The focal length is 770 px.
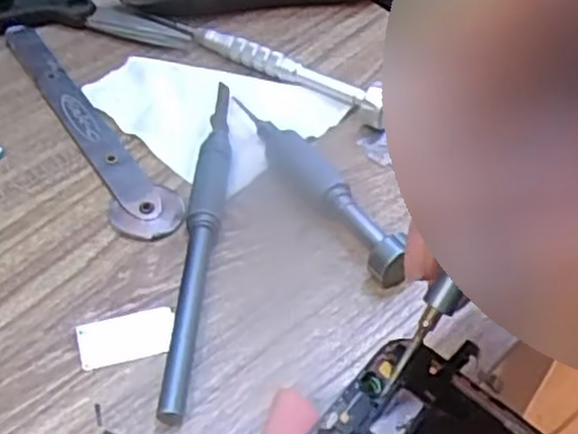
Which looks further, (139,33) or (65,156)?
(139,33)

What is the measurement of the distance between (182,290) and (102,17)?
0.541 feet

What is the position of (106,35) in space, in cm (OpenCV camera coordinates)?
(-8.6, -8.5, 35.7)

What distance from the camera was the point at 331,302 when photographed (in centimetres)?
26.3

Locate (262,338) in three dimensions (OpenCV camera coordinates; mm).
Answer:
(-9, 40, 251)

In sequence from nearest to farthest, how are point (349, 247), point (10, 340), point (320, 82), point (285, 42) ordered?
point (10, 340) → point (349, 247) → point (320, 82) → point (285, 42)

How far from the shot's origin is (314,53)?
35.7 centimetres

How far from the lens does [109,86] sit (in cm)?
33.2

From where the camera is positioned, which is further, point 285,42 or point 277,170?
point 285,42

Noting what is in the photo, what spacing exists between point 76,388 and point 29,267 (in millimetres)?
52

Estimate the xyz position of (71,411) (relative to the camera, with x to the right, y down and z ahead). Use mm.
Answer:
(-66, 59, 230)

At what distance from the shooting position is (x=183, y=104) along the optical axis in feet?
1.048

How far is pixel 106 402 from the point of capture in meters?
0.232

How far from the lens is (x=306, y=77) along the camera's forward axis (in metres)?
0.332

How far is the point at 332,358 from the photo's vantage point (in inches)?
9.79

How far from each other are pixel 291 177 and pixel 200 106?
53 mm

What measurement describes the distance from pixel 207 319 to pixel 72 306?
0.150ft

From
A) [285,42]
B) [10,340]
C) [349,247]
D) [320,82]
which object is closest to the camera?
[10,340]

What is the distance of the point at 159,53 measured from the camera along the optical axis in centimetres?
35.2

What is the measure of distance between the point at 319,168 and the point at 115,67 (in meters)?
0.115

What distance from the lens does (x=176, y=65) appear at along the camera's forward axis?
0.338m

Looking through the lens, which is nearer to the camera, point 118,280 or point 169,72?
point 118,280

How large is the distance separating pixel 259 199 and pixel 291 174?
1.5 cm
